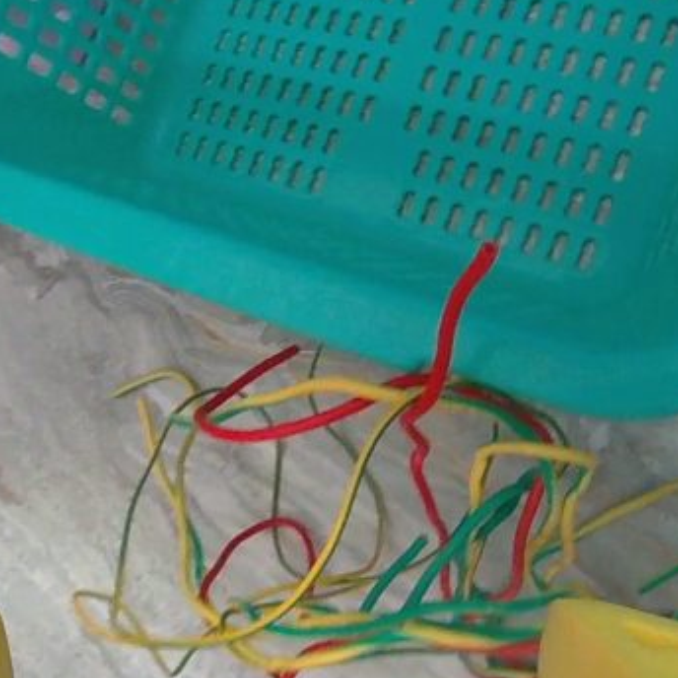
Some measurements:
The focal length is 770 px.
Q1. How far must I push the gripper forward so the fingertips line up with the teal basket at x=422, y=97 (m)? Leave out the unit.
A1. 0.216

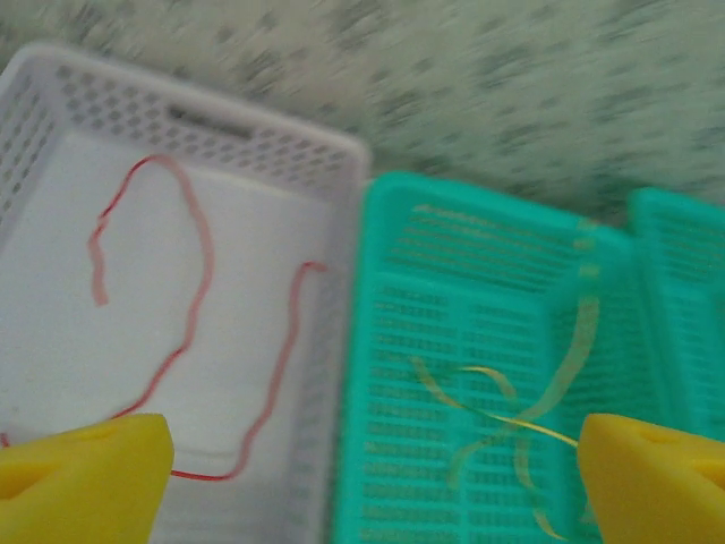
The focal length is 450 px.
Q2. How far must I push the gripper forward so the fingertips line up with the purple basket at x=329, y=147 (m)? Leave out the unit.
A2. 0.306

